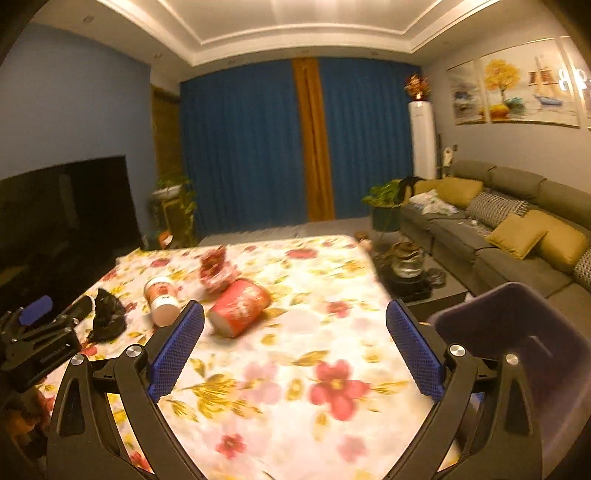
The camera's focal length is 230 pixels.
the grey sofa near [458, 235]/the red cup closer to camera ... The red cup
the red cup width across ... 6.4 cm
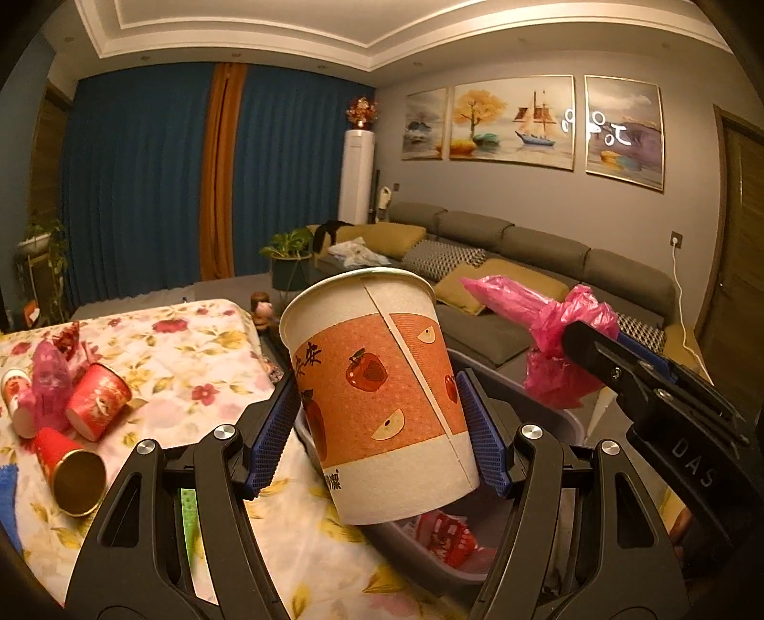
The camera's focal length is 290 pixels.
the paper cup/the bin closer to camera ... The paper cup
the paper cup width across ... 5.2 cm
